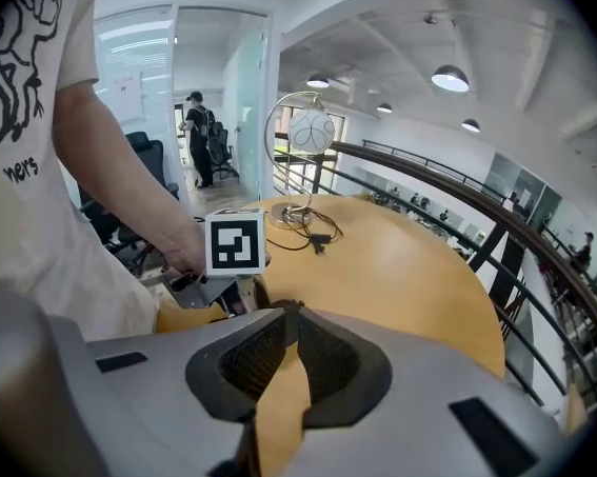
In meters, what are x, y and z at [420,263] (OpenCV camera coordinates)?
(0.401, 0.086, 0.455)

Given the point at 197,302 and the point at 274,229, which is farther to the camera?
the point at 274,229

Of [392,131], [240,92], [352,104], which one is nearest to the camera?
[240,92]

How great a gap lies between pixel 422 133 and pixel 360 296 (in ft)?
19.868

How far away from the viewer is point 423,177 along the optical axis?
2.302ft

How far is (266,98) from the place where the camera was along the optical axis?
1.307 metres

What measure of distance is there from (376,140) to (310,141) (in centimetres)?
643.2

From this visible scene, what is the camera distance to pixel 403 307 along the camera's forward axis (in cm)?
32.8

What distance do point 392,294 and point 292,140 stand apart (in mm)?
476

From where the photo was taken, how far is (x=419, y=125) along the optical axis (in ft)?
11.997

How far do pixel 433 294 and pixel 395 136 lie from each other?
6196 millimetres

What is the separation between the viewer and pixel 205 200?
7.932 feet

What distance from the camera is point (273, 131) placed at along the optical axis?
155.7cm

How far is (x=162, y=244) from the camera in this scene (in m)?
0.163

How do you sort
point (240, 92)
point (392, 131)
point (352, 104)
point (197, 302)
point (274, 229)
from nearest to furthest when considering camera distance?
point (197, 302) → point (274, 229) → point (240, 92) → point (352, 104) → point (392, 131)

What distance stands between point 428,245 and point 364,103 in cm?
553.7

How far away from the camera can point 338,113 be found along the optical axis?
4121 millimetres

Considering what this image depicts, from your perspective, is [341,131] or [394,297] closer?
[394,297]

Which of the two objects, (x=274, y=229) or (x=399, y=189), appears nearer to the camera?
(x=274, y=229)

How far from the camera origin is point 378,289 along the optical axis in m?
0.367

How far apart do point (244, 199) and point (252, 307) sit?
258.7 cm

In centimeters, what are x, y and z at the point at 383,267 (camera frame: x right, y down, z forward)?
(24.3, 8.5, 42.6)

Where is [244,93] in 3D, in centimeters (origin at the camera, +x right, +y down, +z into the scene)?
(-68.6, -191.4, 156.9)
